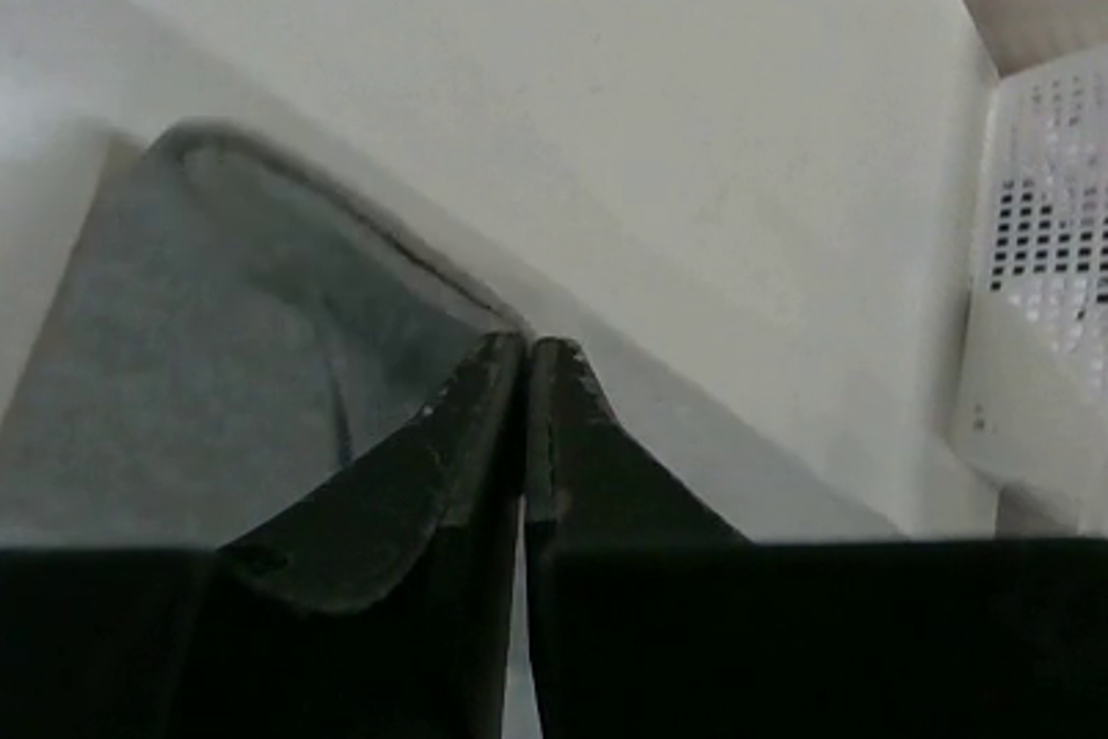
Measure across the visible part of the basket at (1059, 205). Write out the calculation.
Physical span ≈ 30.7 cm
Edges: (1049, 65), (1054, 518)
Apparent span = √((1054 - 1049)² + (518 - 65)²) = 453 px
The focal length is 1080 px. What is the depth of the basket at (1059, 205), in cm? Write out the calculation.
Distance from the camera = focal length · physical span / apparent span = 1080 · 30.7 / 453 = 73.2 cm
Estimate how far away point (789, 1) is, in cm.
49.1
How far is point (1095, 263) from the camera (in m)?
0.670
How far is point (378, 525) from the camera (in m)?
0.081
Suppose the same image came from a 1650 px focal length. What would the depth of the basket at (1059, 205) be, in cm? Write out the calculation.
Distance from the camera = focal length · physical span / apparent span = 1650 · 30.7 / 453 = 111.8 cm
